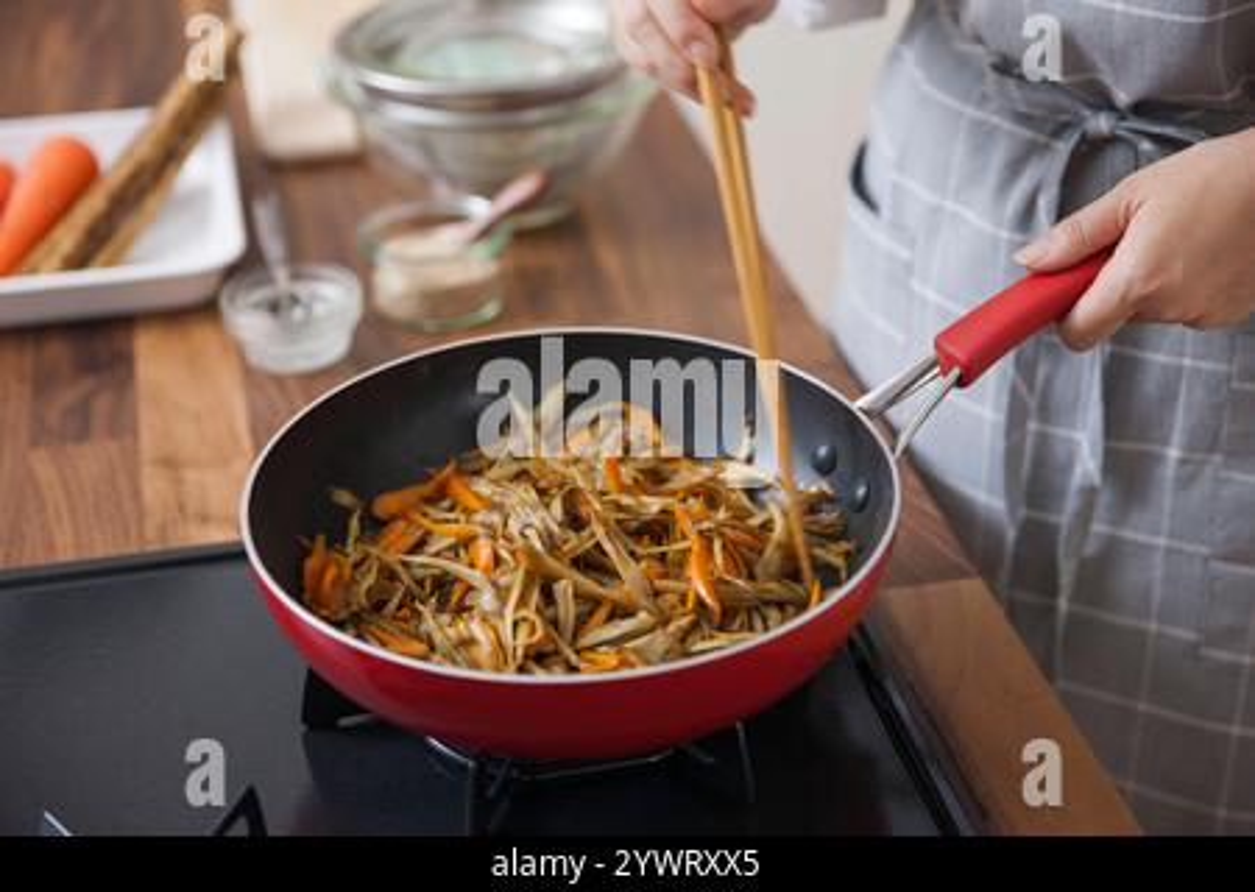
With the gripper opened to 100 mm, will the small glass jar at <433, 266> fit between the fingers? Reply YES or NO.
YES
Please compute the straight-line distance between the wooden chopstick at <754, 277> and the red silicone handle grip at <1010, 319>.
In the real scene, the wooden chopstick at <754, 277> and the red silicone handle grip at <1010, 319> are separated by 116 mm, point to point.
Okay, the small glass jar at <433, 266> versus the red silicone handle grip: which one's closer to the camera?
Of the small glass jar at <433, 266> and the red silicone handle grip, the lower depth value goes to the red silicone handle grip.
